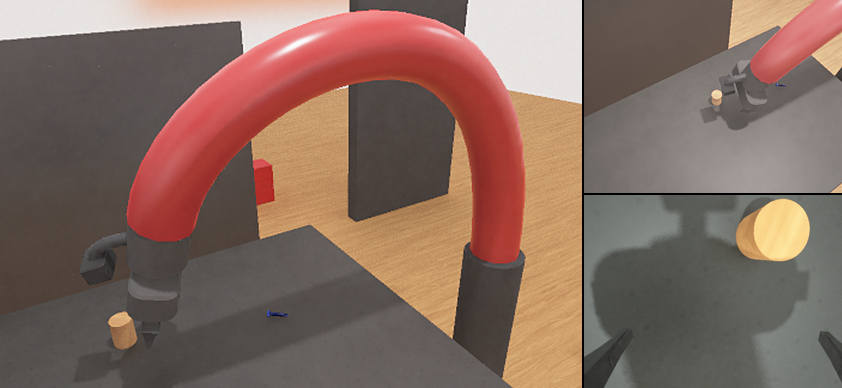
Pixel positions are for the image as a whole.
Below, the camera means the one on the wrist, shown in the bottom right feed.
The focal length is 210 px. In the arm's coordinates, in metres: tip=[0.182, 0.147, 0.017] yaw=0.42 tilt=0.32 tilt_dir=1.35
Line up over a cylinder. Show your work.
Cylinder: at (774, 232)
Going straight down, the gripper lands at: (710, 305)
Offset right in the image: about 0.027 m
Offset up in the image: about 0.045 m
Image right, in the arm's axes = (cos(yaw), sin(yaw)) = (cos(0.42), sin(0.42)) = (0.913, 0.408)
Image up, in the arm's axes = (-sin(yaw), cos(yaw)) = (-0.408, 0.913)
Move = offset right * image right + offset up * image up = 0.027 * (0.913, 0.408) + 0.045 * (-0.408, 0.913) = (0.006, 0.052) m
Target = tip + move = (0.182, 0.147) + (0.006, 0.052) = (0.188, 0.199) m
Length of the move = sqrt(0.006^2 + 0.052^2) = 0.052 m
Lined up already (within 0.02 m)? 0.052 >= 0.02, so no
